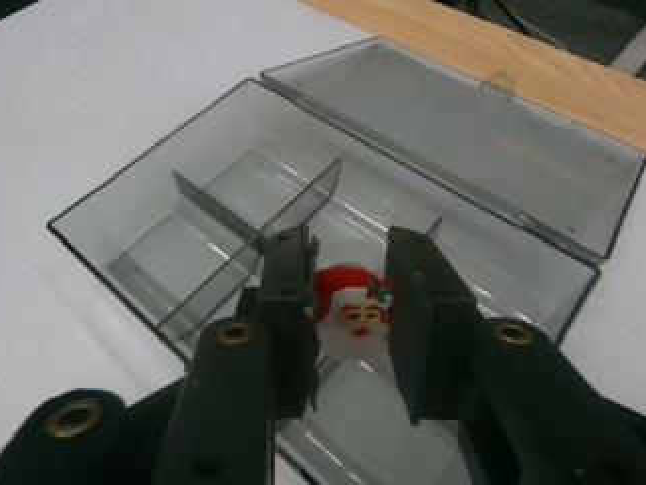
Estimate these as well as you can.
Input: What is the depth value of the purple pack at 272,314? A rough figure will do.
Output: I can't answer that: there isn't a purple pack in the photo.
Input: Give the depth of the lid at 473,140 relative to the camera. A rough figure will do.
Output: 264 mm
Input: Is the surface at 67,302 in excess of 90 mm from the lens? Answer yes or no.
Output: yes
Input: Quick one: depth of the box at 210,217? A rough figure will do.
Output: 225 mm
